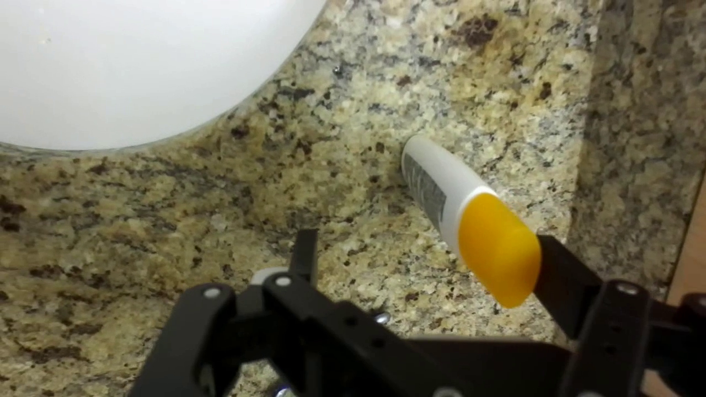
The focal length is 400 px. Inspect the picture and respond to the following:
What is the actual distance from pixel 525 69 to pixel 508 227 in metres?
0.13

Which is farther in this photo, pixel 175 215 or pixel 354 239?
pixel 354 239

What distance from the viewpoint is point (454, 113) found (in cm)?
24.5

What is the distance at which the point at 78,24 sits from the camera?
18.7 centimetres

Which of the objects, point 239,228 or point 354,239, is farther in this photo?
point 354,239

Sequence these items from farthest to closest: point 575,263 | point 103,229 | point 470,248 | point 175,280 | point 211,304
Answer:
point 175,280 > point 103,229 > point 470,248 > point 575,263 > point 211,304

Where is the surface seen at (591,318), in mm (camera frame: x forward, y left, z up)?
(95, -56, -28)

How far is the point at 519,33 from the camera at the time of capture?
0.23 meters

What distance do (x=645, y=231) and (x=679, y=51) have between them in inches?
3.99

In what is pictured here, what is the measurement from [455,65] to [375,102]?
51mm

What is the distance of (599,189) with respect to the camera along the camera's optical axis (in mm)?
270

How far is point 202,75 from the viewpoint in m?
0.21

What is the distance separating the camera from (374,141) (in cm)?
24.1

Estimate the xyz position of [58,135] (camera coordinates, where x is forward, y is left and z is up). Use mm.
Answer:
(205, 149, 33)

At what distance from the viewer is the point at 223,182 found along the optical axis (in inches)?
9.13

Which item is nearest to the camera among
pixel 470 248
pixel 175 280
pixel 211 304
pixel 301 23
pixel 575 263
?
pixel 211 304

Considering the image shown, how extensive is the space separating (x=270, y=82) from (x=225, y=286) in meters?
0.13

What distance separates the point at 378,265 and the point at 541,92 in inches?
6.03

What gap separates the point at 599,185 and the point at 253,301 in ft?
0.81

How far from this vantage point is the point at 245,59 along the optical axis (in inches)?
8.22

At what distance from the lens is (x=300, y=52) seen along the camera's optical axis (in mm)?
212

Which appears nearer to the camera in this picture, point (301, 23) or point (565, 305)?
point (565, 305)

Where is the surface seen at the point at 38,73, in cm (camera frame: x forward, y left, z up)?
(19.2, 14.9, 6.0)
